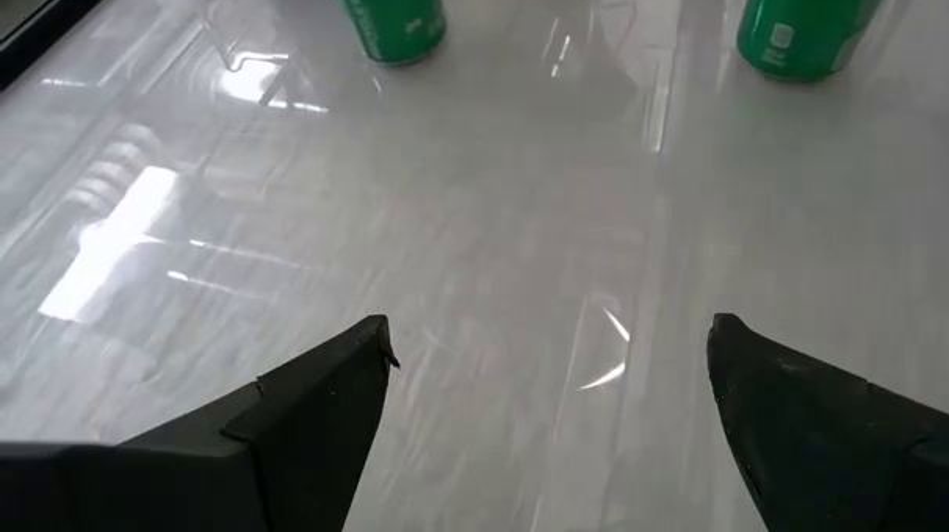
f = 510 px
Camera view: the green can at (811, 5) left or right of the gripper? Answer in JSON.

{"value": "right"}

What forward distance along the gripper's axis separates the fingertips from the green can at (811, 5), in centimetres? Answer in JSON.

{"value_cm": 19.1}

